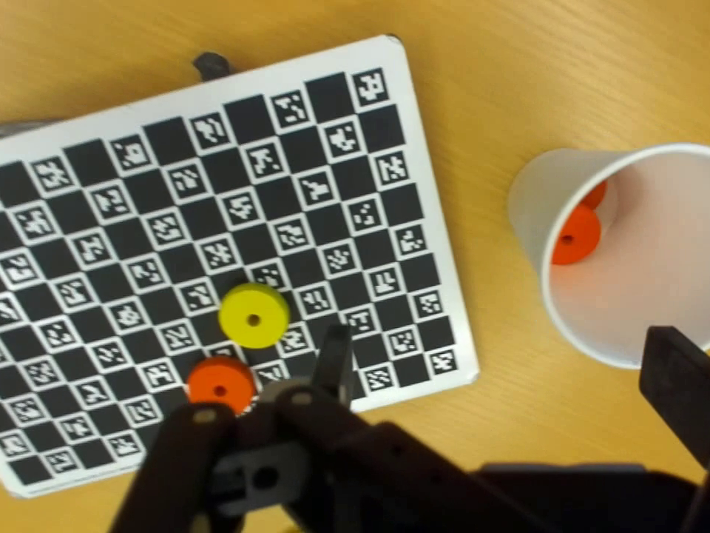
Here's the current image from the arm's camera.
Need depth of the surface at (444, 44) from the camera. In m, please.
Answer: 0.27 m
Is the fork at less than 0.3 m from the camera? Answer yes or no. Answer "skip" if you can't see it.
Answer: skip
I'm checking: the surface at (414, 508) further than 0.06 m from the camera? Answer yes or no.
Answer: yes
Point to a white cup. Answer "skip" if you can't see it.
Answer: (690, 244)
